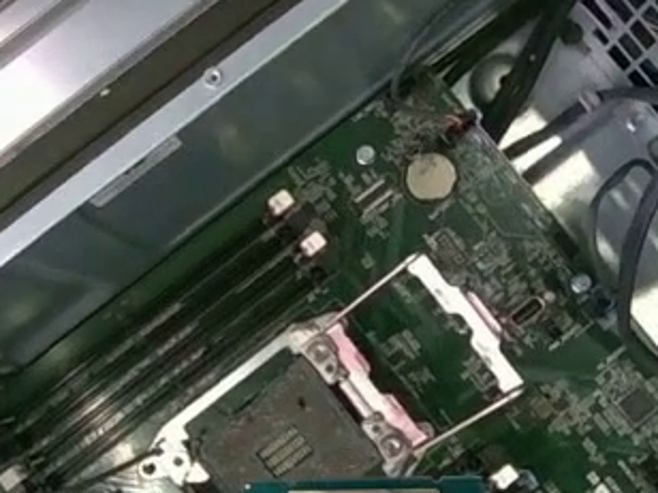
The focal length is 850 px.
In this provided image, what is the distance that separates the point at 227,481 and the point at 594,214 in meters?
0.18

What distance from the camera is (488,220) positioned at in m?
0.34

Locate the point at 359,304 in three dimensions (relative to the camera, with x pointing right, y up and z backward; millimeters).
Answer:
(12, -23, -341)

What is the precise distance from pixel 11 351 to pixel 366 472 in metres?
0.15

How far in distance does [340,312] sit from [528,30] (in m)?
0.15

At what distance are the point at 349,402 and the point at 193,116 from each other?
6.56 inches

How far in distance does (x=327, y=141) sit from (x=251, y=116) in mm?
87

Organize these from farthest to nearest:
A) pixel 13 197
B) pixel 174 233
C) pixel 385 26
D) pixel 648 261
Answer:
pixel 648 261, pixel 174 233, pixel 385 26, pixel 13 197

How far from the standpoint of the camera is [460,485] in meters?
0.17

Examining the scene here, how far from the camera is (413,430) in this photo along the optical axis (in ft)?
1.06

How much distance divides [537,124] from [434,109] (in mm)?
49

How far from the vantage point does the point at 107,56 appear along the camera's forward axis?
14.79 inches

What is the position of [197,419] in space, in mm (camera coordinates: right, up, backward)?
(-52, -69, -334)

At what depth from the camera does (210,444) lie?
0.33m

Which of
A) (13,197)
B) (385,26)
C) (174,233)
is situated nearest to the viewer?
(13,197)

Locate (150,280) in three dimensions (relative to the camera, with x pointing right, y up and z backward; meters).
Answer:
(-0.072, -0.014, -0.341)

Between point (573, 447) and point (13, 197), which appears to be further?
point (573, 447)

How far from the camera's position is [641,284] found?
35.4cm

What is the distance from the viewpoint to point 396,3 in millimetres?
247

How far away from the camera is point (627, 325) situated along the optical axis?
318mm

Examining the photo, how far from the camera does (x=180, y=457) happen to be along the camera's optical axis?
0.33 m
